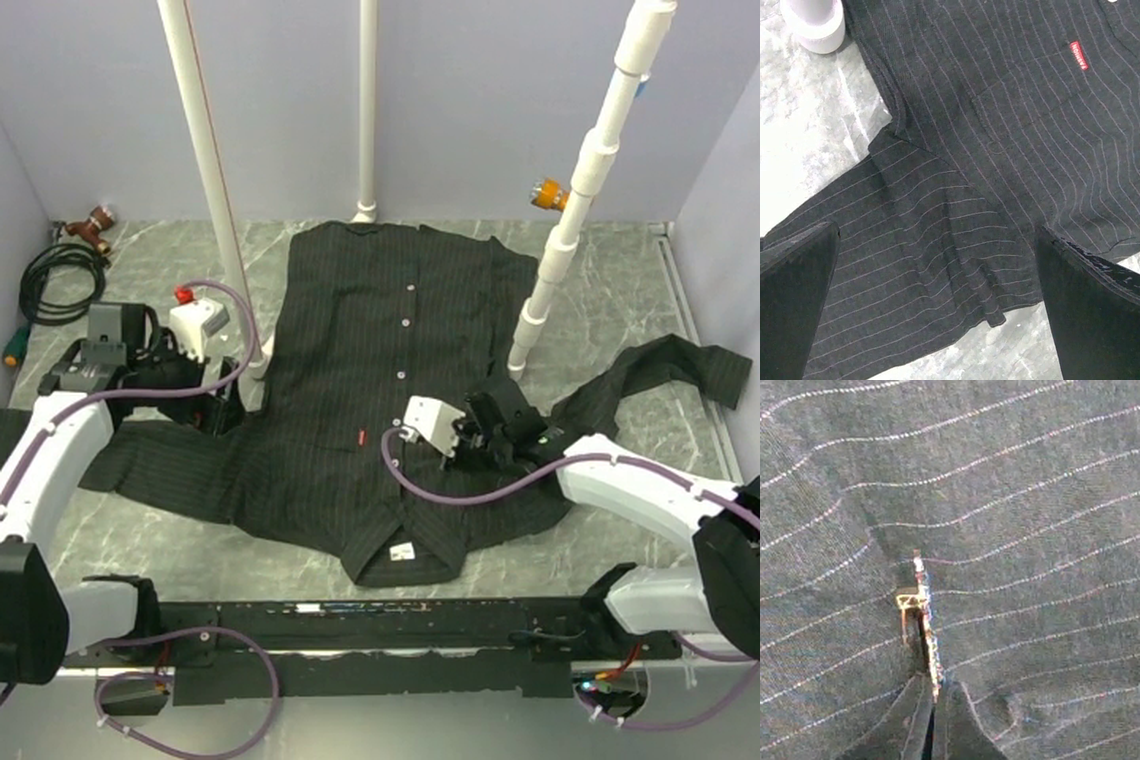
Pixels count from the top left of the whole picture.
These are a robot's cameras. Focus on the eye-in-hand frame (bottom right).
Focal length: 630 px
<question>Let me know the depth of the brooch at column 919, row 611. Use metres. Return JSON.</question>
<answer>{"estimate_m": 0.155}</answer>
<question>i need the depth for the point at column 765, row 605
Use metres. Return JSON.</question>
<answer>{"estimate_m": 0.144}</answer>
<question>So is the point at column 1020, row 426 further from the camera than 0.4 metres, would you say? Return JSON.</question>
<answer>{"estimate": false}</answer>
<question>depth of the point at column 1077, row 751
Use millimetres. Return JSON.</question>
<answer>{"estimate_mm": 175}</answer>
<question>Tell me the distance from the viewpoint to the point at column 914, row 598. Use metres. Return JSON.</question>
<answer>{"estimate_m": 0.153}</answer>
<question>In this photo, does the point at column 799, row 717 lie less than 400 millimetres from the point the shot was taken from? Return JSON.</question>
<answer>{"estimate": true}</answer>
